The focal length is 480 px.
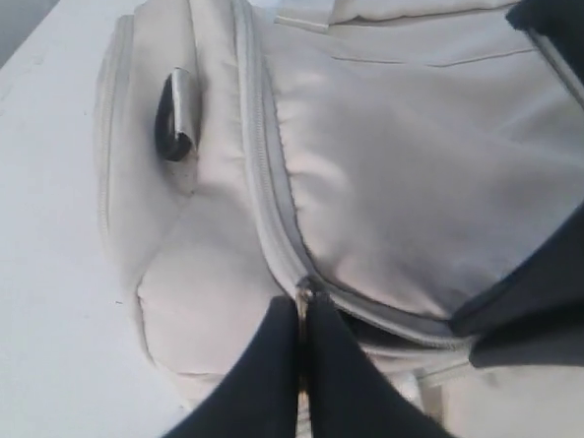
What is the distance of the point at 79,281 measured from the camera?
0.414m

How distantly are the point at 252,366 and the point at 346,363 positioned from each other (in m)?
0.016

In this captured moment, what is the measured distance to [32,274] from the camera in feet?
1.395

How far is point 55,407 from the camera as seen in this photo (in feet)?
1.220

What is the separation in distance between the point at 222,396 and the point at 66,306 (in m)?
0.375

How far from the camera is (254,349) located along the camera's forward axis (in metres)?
0.091

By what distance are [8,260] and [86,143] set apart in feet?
0.414

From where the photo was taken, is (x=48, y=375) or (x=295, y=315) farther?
(x=48, y=375)

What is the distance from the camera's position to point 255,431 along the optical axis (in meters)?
0.066

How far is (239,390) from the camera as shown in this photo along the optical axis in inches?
3.06

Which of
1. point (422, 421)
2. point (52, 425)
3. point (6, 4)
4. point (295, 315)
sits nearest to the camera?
point (422, 421)

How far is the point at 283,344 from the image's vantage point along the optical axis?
9.2cm

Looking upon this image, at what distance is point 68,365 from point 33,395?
1.24 inches

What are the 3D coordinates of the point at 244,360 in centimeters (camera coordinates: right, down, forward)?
(-0.8, 2.5, 8.8)

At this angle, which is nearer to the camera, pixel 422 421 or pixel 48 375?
pixel 422 421

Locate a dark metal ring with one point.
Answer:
(174, 116)

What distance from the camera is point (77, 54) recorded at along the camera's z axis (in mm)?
519

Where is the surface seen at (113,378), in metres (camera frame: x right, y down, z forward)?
(-0.135, 0.120, 0.374)
